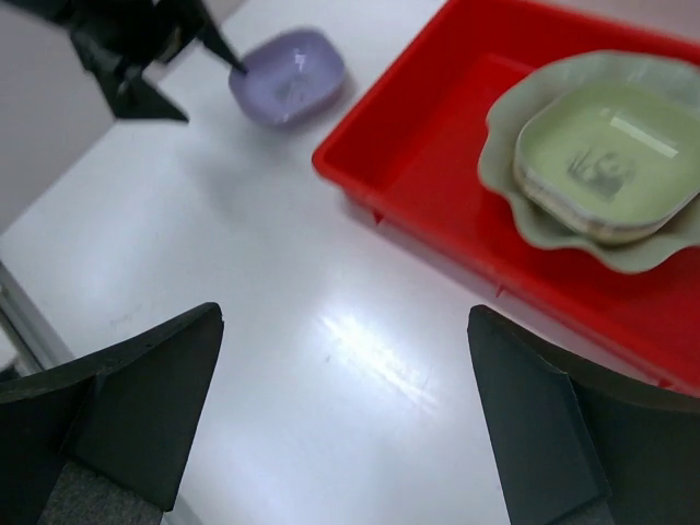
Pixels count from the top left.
Along the viewing direction, how far away is the spot at (161, 350)? Give it in inches. 4.1 in
Along the viewing direction, how far away is the spot at (281, 44)? Give it in inches. 22.9 in
Along the viewing direction, how far away is the spot at (112, 340)? Give it in inches. 19.0 in
Along the viewing direction, how far away is the spot at (668, 300)? Give it in inches. 14.6 in
Along the viewing direction, how far away is the spot at (33, 334)? Give it in inches. 20.1 in
Along the viewing direction, how far away is the spot at (177, 21)? Give it in inches. 14.0 in
Estimate the distance from the camera to the spot at (13, 292). Give it in inches. 21.4 in
how far is the spot at (161, 350) from the spot at (281, 44) in real life
Give it in inches. 22.6 in
